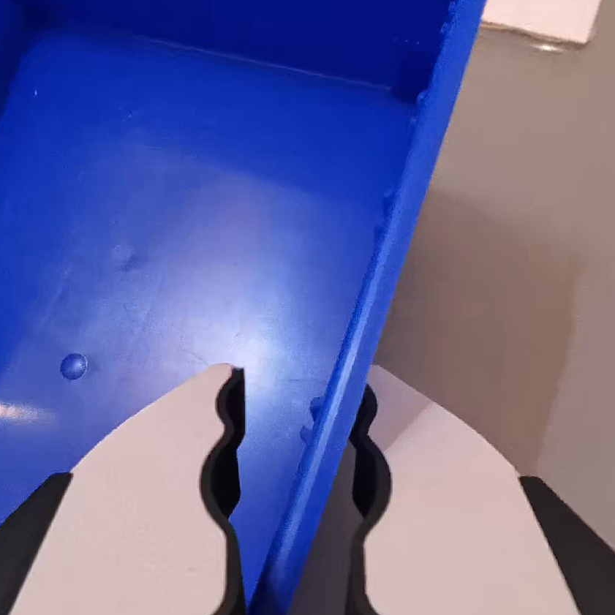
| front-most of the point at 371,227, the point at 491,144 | point at 371,227 |
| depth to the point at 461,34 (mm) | 119 |
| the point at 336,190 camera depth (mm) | 219 |
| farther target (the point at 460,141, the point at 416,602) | point at 460,141 |
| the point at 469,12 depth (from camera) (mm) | 120 |
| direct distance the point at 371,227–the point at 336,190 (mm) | 20 |
